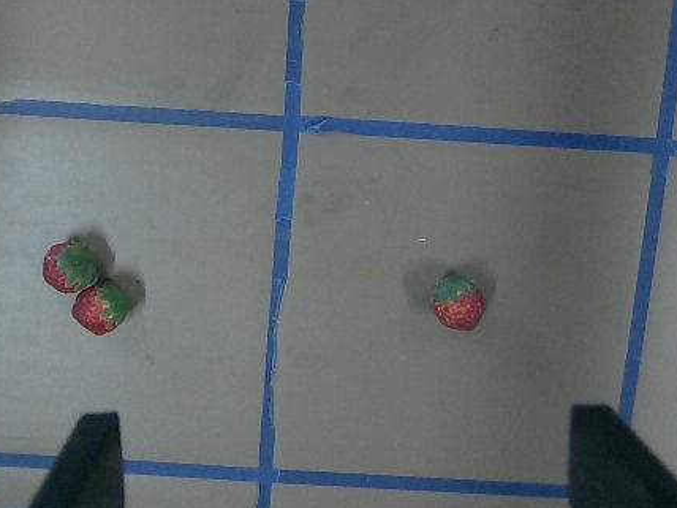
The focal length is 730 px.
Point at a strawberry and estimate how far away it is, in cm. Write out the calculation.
Pixel: (457, 295)
Edge pixels: (435, 295), (483, 311)
Span in pixels = √((483 - 435)² + (311 - 295)²) = 51 px
Real span ≈ 3.1 cm
Distance = focal length · real span / span in pixels = 730 · 3.1 / 51 = 44.4 cm
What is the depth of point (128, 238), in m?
0.473
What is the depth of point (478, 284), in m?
0.479
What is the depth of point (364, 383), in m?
0.488
